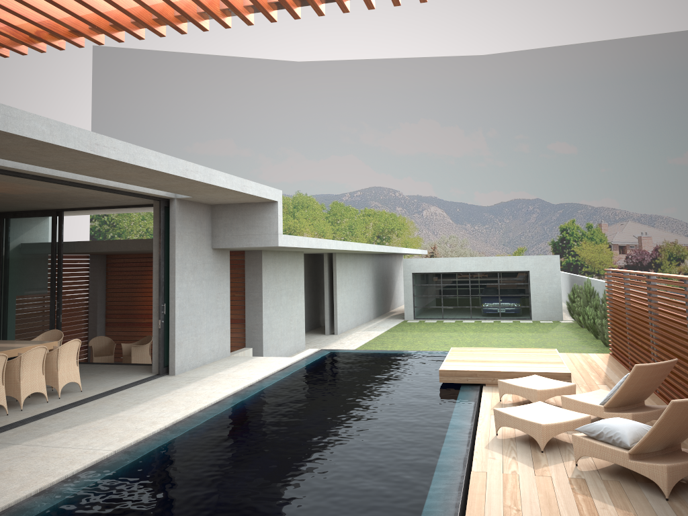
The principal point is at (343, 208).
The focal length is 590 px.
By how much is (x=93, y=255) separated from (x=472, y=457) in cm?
1281

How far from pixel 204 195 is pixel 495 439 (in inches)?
259

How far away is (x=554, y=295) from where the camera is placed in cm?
2544

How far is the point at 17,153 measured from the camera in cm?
652

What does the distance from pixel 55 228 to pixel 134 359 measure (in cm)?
367

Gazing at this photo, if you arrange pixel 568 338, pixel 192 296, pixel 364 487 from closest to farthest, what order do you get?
pixel 364 487
pixel 192 296
pixel 568 338

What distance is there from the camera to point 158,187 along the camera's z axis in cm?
956

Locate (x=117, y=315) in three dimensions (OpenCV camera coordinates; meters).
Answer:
(-6.26, 2.96, 16.38)

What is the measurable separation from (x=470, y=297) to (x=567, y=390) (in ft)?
61.5

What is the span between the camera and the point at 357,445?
6.51 metres

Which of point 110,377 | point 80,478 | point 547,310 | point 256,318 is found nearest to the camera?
point 80,478

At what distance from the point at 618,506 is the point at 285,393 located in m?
5.45

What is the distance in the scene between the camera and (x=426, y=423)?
7333mm

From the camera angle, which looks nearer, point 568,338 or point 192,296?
point 192,296

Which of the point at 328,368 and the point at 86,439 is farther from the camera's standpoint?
the point at 328,368

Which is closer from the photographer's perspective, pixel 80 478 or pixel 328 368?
pixel 80 478

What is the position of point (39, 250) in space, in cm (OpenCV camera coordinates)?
(-654, 91, 1278)

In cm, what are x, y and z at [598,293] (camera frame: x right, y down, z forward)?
(895, 301, 2085)

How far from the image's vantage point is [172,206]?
36.6 feet

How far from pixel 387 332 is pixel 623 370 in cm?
1248

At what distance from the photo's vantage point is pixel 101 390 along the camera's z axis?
9559 mm

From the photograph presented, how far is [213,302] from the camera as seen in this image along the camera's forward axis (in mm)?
12427

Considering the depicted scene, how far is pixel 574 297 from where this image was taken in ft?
79.3
